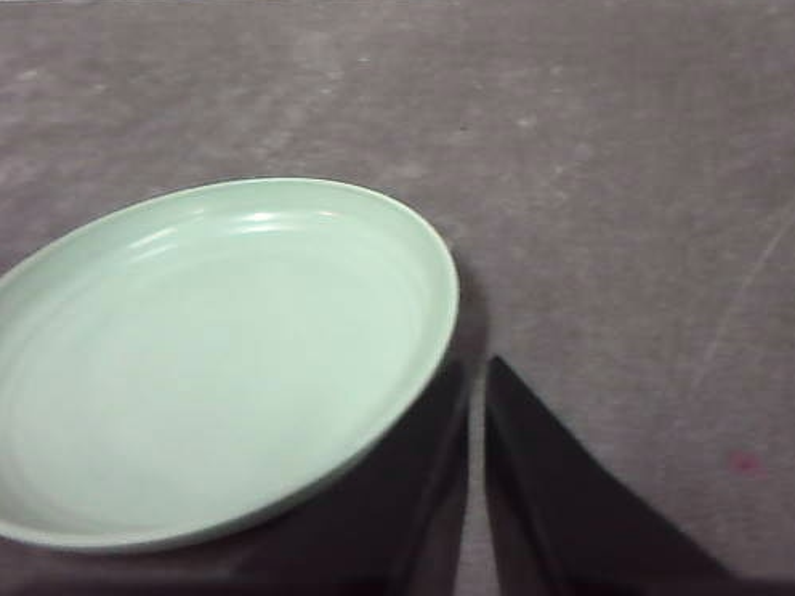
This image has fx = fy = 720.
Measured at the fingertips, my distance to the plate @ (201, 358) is 20.8 cm.
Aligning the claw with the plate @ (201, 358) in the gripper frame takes 11.1 cm left and 9.1 cm down.
